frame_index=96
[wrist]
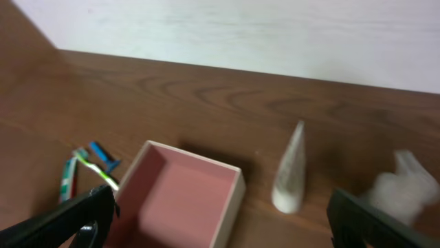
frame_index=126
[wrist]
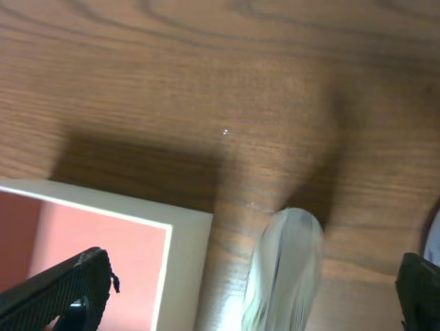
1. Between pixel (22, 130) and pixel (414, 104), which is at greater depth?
pixel (22, 130)
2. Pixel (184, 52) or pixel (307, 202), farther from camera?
pixel (184, 52)
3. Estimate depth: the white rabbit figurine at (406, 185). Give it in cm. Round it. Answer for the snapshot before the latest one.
about 24 cm
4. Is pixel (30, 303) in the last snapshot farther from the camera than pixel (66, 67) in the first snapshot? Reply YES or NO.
NO
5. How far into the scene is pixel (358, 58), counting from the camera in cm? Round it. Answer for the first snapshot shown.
about 46 cm
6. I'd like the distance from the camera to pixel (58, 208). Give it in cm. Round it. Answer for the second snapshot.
about 34 cm
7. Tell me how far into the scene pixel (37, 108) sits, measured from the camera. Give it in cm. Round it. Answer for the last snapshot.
about 36 cm
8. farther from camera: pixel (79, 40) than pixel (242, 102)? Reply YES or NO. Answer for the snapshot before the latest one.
YES
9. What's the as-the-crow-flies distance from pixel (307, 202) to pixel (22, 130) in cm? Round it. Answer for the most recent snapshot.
about 32 cm
